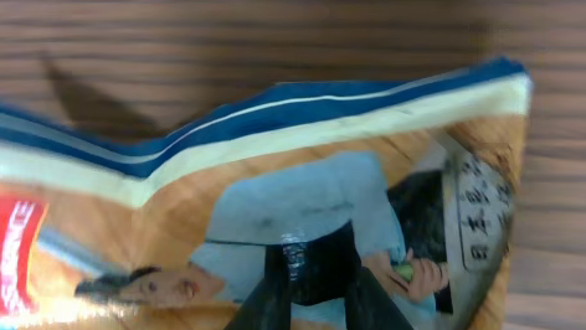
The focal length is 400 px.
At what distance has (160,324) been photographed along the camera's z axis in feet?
0.335

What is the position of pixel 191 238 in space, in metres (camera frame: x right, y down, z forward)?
(-0.025, 0.019, 0.104)

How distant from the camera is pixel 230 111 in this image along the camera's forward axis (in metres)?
0.107

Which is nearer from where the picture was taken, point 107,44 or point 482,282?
point 482,282

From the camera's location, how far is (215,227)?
0.103m

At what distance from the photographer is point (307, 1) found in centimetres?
10.6

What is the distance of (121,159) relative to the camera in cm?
11.0

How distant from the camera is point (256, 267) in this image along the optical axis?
0.333ft

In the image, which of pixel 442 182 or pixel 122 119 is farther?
pixel 122 119

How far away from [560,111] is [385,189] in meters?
0.054

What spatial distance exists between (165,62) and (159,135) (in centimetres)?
2.0

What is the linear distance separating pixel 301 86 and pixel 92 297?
0.074 metres

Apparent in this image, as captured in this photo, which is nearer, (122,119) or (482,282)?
(482,282)

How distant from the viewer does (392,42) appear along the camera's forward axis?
0.106 metres

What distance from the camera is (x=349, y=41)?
107 millimetres

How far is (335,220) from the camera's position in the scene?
98 millimetres

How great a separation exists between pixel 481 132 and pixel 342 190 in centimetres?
3.5

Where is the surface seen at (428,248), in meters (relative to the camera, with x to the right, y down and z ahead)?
(0.032, 0.020, 0.094)

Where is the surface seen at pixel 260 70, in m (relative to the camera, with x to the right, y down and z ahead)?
(-0.009, -0.026, 0.109)

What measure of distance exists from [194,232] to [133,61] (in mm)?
50
